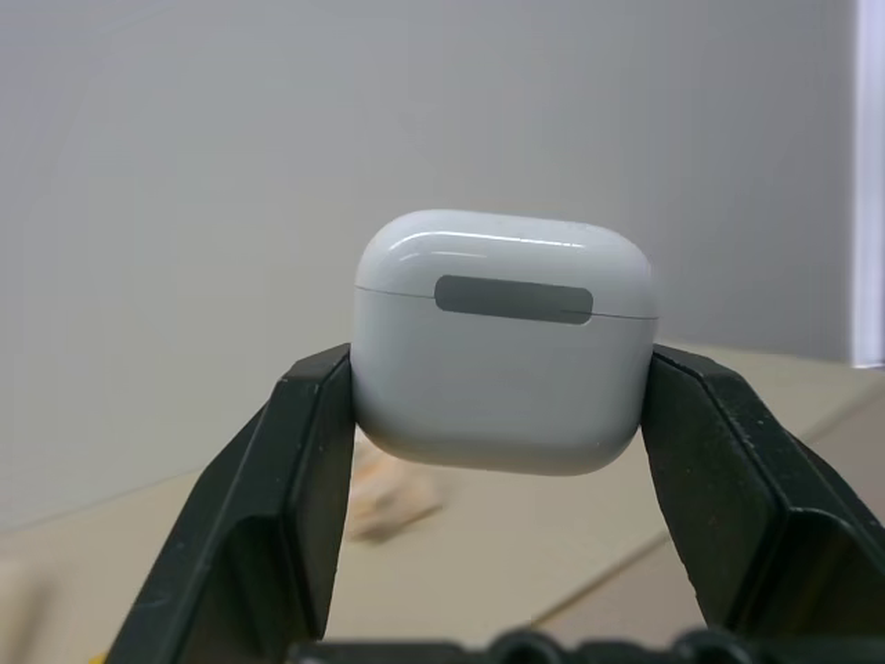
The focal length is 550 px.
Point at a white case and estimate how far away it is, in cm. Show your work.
Location: (505, 328)
Edge pixels: (355, 327), (648, 358)
Size in the image = √((648 − 355)² + (358 − 327)²) = 295 px
Real size ≈ 4.7 cm
Distance = focal length × real size ÷ size in the image = 550 × 4.7 ÷ 295 = 8.8 cm
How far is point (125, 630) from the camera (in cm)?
5.2
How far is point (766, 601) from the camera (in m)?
0.063
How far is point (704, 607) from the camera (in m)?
0.071
